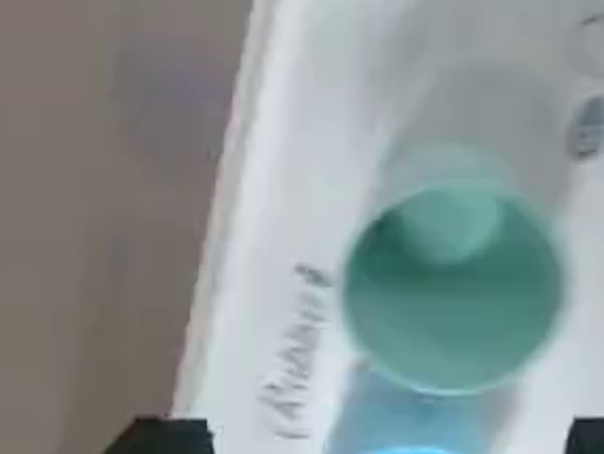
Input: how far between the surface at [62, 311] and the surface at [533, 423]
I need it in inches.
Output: Straight line: 8.4 in.
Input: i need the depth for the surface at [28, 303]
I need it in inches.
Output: Estimated at 14.6 in.
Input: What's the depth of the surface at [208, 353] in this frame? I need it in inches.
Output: 14.6 in from the camera.
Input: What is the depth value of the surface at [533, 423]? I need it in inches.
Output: I'd estimate 14.6 in.
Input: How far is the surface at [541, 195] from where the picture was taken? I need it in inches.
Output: 13.0 in.
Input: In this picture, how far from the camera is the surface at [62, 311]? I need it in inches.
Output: Roughly 14.6 in.
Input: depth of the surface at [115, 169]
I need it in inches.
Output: Looks like 13.6 in.
